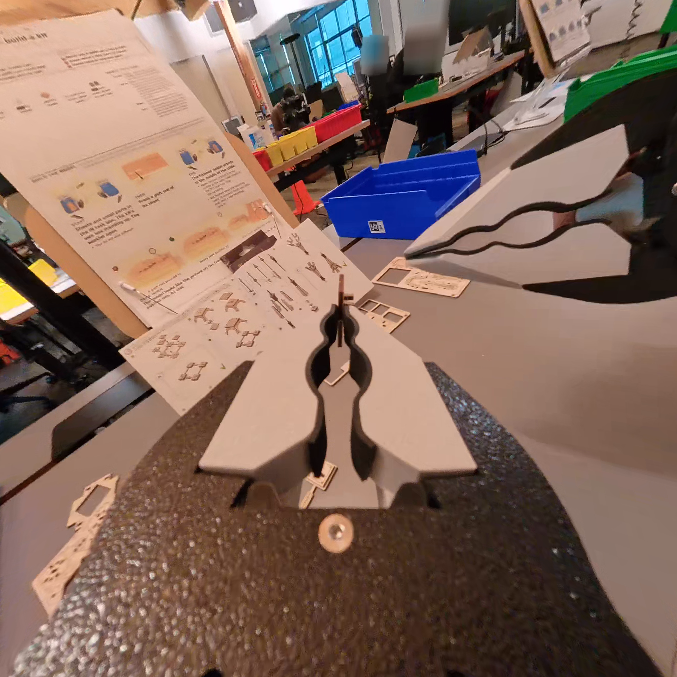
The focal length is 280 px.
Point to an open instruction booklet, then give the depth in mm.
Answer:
(238, 315), 429 mm

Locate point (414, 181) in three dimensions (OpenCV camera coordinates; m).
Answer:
(0.192, -0.394, 0.715)

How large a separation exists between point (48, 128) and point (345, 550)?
60.6 centimetres

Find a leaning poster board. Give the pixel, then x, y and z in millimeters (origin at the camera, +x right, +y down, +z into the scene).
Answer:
(110, 165), at (-328, -249, 407)

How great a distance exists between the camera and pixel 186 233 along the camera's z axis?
0.45 meters

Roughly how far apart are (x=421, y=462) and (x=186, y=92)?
0.65m

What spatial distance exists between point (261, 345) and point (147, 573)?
1.271 feet

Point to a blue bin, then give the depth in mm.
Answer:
(403,197), 540 mm

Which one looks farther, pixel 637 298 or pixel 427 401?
pixel 637 298

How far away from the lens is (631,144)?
0.12 m

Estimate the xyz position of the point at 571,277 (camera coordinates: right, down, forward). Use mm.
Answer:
(114, -30, 139)

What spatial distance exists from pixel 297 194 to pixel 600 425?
12.247 ft

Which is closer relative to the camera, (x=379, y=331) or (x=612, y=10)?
(x=379, y=331)

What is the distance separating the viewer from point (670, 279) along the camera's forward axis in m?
0.12

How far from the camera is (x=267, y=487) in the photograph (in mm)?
60

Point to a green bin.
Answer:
[615, 84]

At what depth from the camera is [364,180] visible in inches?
30.32

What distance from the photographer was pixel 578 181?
12.8cm

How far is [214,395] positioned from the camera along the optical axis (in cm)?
8.3

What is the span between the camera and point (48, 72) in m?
0.40

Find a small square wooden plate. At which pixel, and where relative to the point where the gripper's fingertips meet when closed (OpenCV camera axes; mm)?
[341,293], offset (1, -10, -3)

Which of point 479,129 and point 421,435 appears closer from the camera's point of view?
point 421,435
